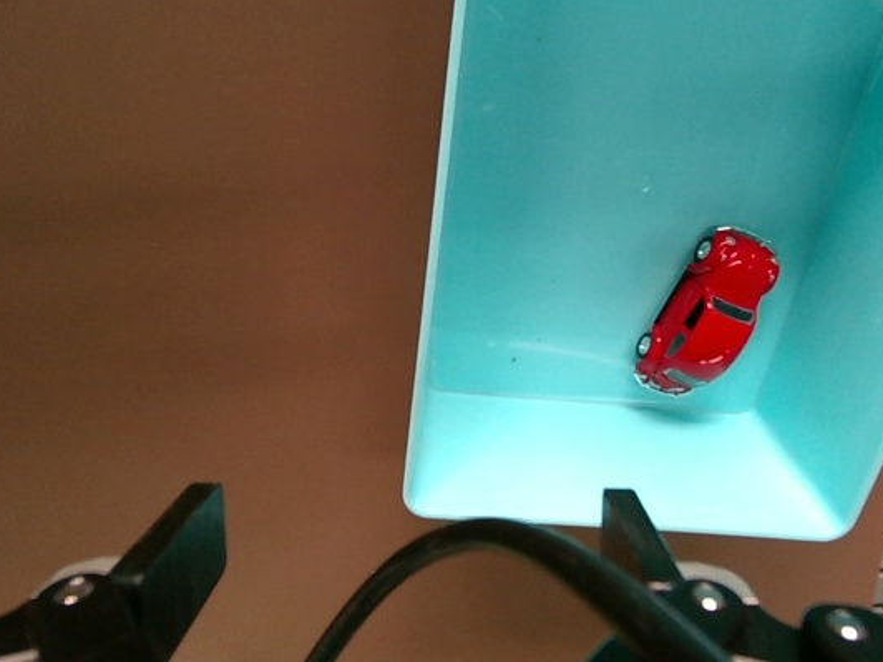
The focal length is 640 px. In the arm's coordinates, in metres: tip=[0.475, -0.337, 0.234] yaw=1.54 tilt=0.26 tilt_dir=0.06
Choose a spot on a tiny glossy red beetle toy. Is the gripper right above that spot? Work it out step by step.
Tiny glossy red beetle toy: at (709, 312)
Going straight down, the gripper lands at: (425, 302)
Error right in the image ≈ 0.156 m
Error up in the image ≈ -0.041 m
Image right, in the arm's axes = (cos(yaw), sin(yaw)) = (cos(1.54), sin(1.54)) = (0.031, 1.000)
Image up, in the arm's axes = (-sin(yaw), cos(yaw)) = (-1.000, 0.031)
Move = error right × image right + error up × image up = 0.156 × (0.031, 1.000) + (-0.041) × (-1.000, 0.031) = (0.046, 0.155) m
Goal = tip + move = (0.475, -0.337) + (0.046, 0.155) = (0.521, -0.182) m
Length of the move = √(0.046² + 0.155²) = 0.162 m
Lined up (within 0.02 m)? 0.162 ≥ 0.02, so no
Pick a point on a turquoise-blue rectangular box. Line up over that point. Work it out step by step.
Turquoise-blue rectangular box: at (590, 472)
Going straight down, the gripper lands at: (425, 302)
Error right in the image ≈ 0.089 m
Error up in the image ≈ -0.128 m
Image right, in the arm's axes = (cos(yaw), sin(yaw)) = (cos(1.54), sin(1.54)) = (0.031, 1.000)
Image up, in the arm's axes = (-sin(yaw), cos(yaw)) = (-1.000, 0.031)
Move = error right × image right + error up × image up = 0.089 × (0.031, 1.000) + (-0.128) × (-1.000, 0.031) = (0.131, 0.085) m
Goal = tip + move = (0.475, -0.337) + (0.131, 0.085) = (0.606, -0.252) m
Length of the move = √(0.131² + 0.085²) = 0.156 m
Lined up already (within 0.02 m)? 0.156 ≥ 0.02, so no
